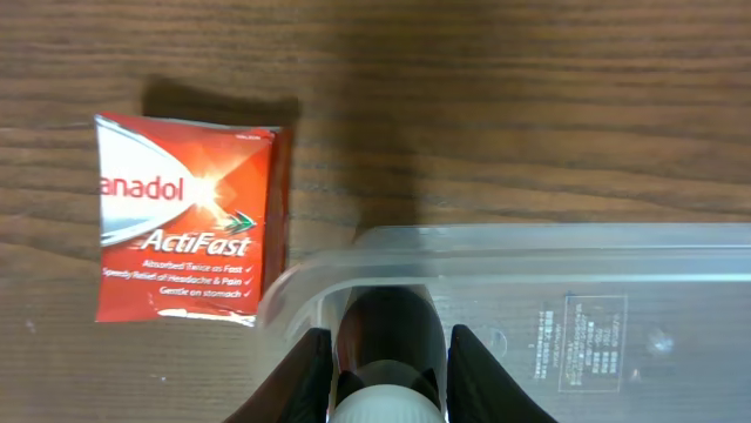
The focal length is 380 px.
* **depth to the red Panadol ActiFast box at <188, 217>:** 14 cm
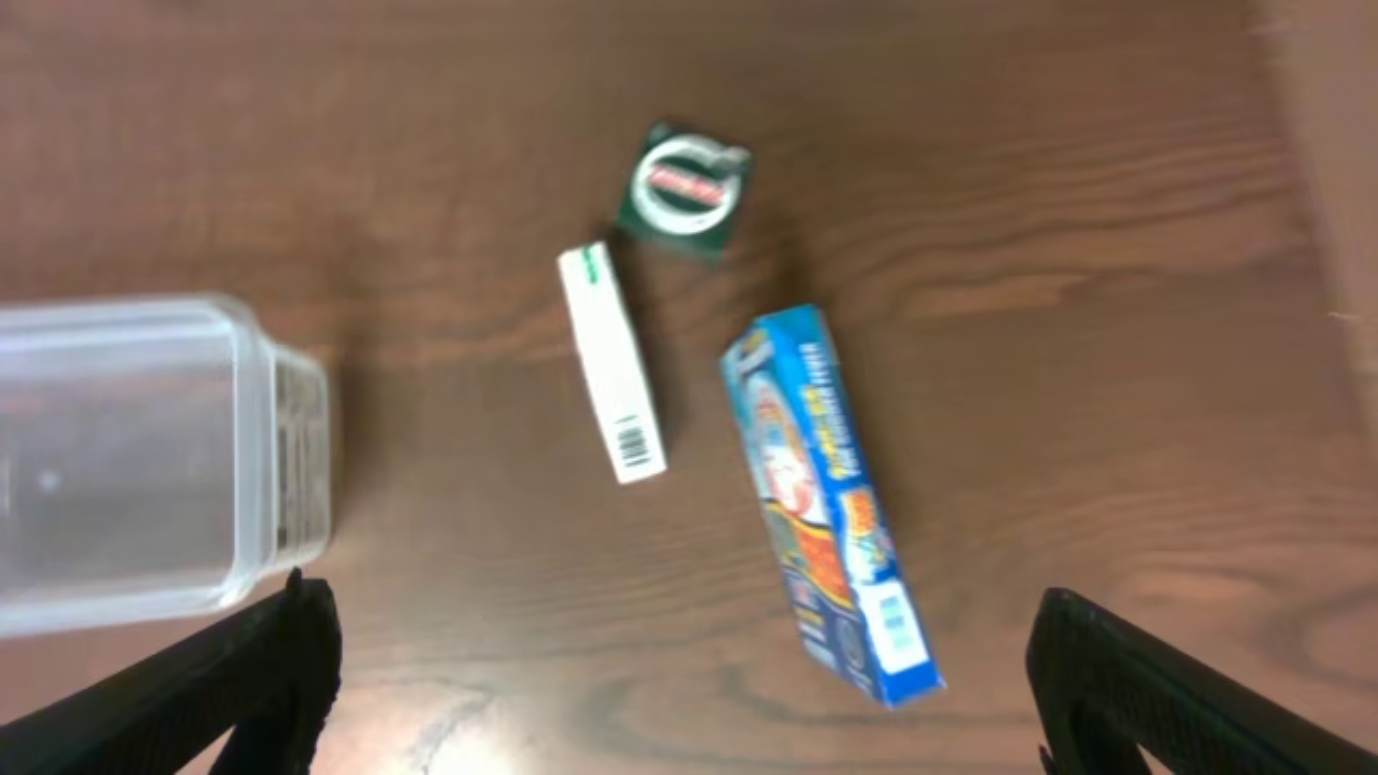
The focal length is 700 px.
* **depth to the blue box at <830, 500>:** 29 cm
